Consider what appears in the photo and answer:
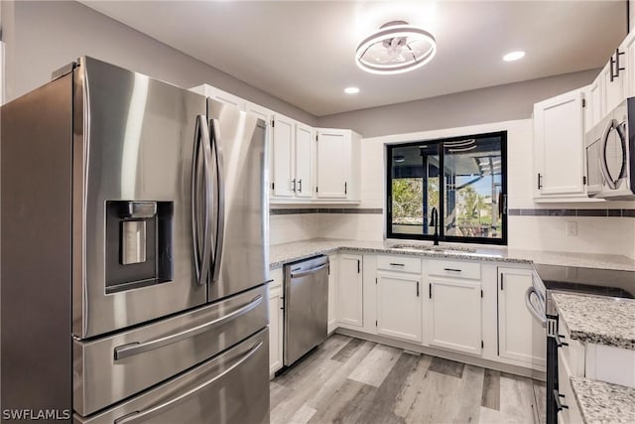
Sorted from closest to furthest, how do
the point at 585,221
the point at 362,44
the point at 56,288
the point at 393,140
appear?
the point at 56,288
the point at 362,44
the point at 585,221
the point at 393,140

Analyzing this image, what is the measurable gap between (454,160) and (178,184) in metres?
3.01

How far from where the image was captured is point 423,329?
2893 mm

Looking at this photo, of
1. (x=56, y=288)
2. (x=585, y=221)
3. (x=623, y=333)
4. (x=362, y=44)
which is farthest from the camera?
(x=585, y=221)

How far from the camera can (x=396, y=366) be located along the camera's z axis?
2.68 metres

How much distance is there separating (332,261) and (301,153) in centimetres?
116

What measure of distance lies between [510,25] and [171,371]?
2829mm

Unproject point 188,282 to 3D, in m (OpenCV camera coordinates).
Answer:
(-0.56, 0.31, 1.37)

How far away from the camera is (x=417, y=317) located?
2928 millimetres

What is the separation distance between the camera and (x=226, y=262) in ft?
5.07

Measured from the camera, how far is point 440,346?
9.26 ft

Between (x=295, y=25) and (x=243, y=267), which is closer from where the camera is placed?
(x=243, y=267)

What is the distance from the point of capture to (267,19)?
2.08m

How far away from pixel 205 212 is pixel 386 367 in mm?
2110

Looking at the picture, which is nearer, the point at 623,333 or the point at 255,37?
the point at 623,333

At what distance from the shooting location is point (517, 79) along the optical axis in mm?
3012

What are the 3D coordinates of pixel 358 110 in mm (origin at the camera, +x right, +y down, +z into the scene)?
(524, -1288, 4012)

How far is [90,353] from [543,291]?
6.76 feet

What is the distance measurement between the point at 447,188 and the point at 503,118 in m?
0.85

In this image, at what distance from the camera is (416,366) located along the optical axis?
269 centimetres

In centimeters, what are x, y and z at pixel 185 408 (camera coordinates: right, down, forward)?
(-57, 84, 135)

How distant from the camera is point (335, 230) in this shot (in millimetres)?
4047

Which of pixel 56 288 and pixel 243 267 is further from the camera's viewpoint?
pixel 243 267
